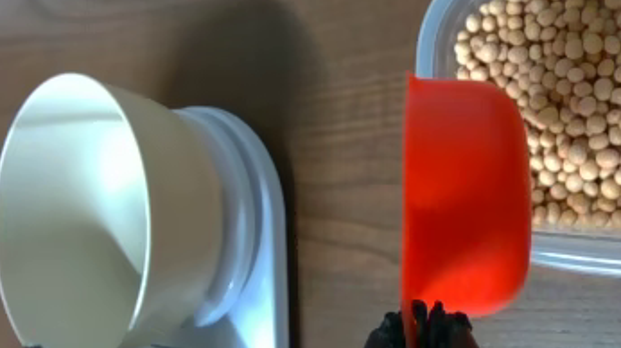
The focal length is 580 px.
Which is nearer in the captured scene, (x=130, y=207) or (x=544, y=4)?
(x=544, y=4)

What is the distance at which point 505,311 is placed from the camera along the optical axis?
10.91 inches

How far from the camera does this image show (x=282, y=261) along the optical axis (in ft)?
1.185

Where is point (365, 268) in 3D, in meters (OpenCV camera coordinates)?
(0.032, 0.054, 0.335)

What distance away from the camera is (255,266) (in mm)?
360

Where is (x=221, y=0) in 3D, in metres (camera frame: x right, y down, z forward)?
(-0.061, -0.122, 0.422)

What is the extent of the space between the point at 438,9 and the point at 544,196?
83 millimetres

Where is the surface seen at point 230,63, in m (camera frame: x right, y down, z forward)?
(-0.053, -0.077, 0.415)

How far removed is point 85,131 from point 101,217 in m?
0.065

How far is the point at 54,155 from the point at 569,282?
32.6 cm

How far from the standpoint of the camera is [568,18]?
204 mm

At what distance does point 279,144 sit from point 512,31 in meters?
0.196

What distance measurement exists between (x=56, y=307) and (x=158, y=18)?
22.1cm

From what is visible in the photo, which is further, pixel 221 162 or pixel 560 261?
pixel 221 162

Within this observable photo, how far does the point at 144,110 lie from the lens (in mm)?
328

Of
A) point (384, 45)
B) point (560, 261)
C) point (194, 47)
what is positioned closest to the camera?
point (560, 261)

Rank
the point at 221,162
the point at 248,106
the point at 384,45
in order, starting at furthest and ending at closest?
the point at 248,106, the point at 221,162, the point at 384,45

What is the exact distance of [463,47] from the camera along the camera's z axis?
0.225m

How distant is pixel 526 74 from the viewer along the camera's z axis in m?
0.213

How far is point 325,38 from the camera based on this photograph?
0.357 m

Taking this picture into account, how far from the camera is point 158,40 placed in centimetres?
47.0

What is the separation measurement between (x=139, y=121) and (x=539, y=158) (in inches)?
7.90

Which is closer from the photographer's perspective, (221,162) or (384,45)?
(384,45)
